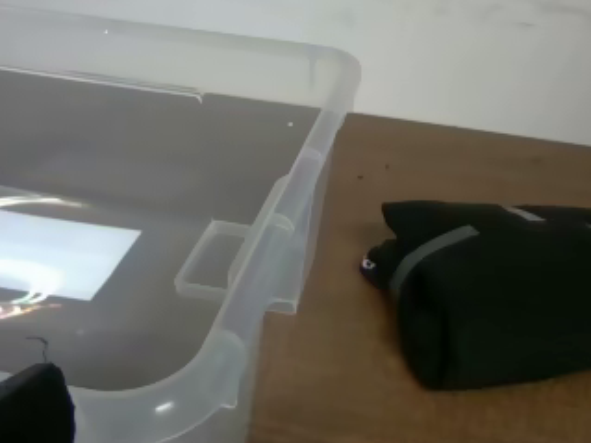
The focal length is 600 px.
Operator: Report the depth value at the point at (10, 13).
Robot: Roughly 38.5 centimetres.
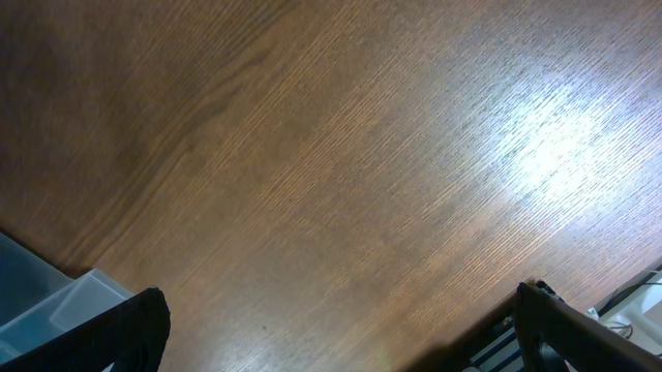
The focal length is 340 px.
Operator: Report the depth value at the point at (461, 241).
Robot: Roughly 30.4 centimetres.
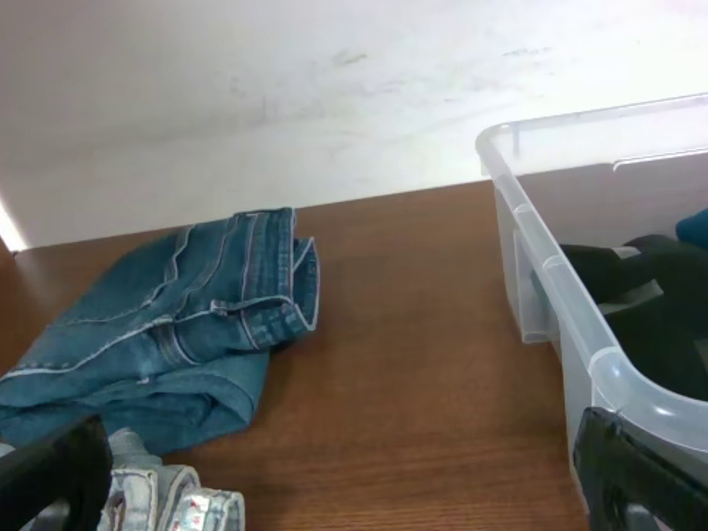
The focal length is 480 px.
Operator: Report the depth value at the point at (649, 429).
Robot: Roughly 13.1 centimetres.
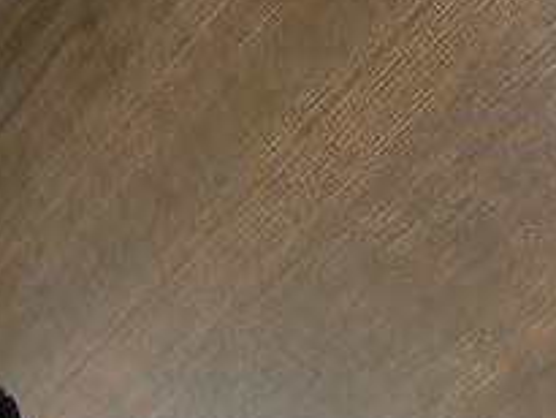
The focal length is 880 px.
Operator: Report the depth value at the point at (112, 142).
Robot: Roughly 30.8 centimetres.
